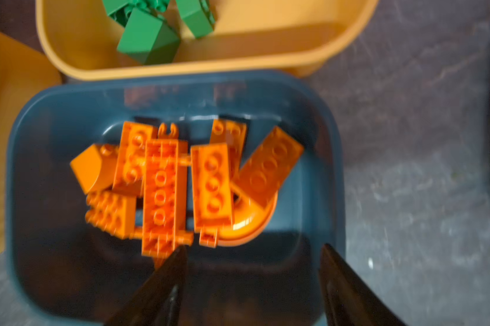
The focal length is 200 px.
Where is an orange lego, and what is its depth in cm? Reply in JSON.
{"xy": [256, 183], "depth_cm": 15.2}
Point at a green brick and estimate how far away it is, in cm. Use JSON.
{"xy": [149, 40], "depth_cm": 17.0}
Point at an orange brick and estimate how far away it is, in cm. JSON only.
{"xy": [110, 214], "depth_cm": 18.1}
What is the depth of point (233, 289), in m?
0.164
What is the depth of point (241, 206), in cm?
17.7
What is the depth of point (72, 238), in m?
0.188
